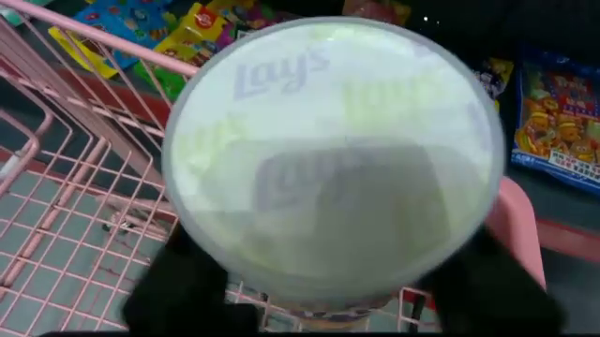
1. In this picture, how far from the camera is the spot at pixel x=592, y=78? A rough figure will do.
around 19 in
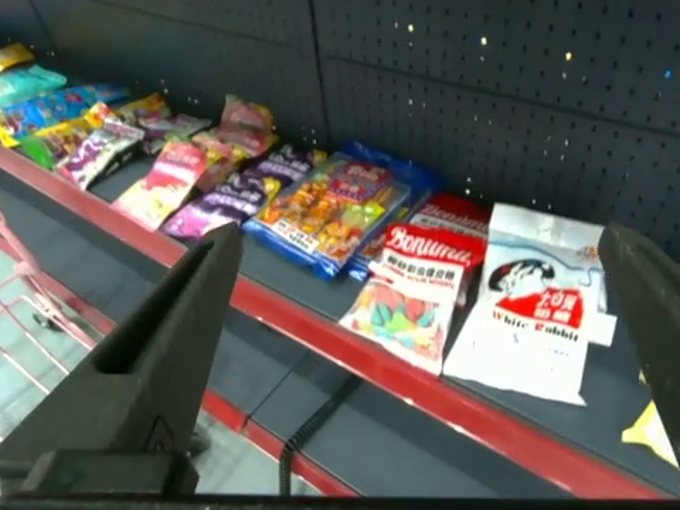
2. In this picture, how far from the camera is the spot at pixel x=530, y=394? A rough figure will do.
around 18 in
